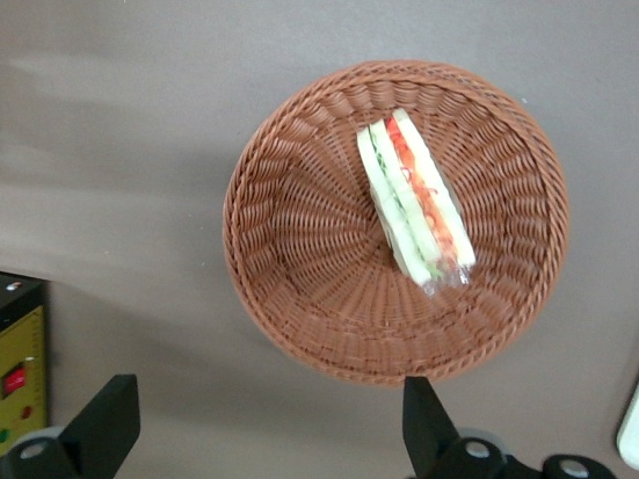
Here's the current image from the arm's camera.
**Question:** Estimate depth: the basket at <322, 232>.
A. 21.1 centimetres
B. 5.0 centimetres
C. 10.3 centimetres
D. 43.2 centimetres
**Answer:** D

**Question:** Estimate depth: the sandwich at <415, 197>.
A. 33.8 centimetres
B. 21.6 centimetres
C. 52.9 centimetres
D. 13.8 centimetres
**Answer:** A

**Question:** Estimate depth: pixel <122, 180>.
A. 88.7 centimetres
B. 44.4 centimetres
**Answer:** B

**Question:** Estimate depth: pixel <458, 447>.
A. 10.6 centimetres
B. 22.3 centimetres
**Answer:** A

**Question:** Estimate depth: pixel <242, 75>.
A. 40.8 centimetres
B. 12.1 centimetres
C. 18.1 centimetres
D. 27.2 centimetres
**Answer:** A

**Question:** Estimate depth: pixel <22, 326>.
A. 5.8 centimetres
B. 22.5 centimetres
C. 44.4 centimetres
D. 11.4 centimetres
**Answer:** C

